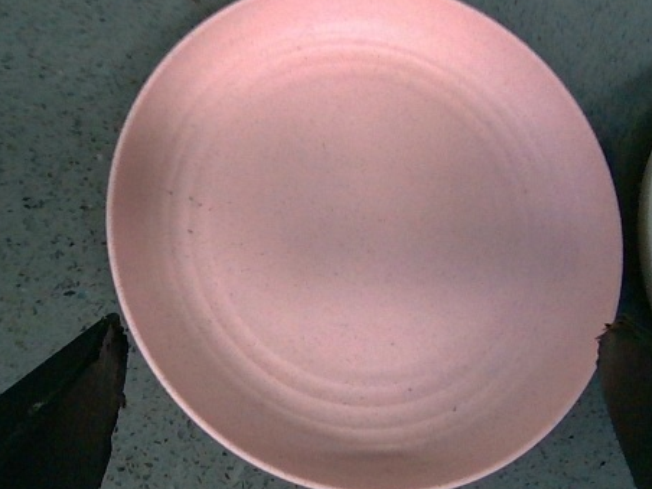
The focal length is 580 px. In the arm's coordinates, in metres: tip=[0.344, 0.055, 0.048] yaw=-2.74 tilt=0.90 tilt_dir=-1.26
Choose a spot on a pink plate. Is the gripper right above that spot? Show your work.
Pink plate: pixel (365, 228)
Where the gripper would land: (282, 395)
Gap right in the image ≈ 0.035 m
Gap up in the image ≈ 0.074 m
Image right, in the arm's axes = (cos(yaw), sin(yaw)) = (cos(-2.74), sin(-2.74)) = (-0.920, -0.391)
Image up, in the arm's axes = (-sin(yaw), cos(yaw)) = (0.391, -0.920)
Move = gap right × image right + gap up × image up = 0.035 × (-0.920, -0.391) + 0.074 × (0.391, -0.920) = (-0.003, -0.082) m
New position = tip + move = (0.344, 0.055) + (-0.003, -0.082) = (0.341, -0.027) m
Distance to move = √((-0.003)² + (-0.082)²) = 0.082 m
Lined up (within 0.02 m)? 0.082 ≥ 0.02, so no
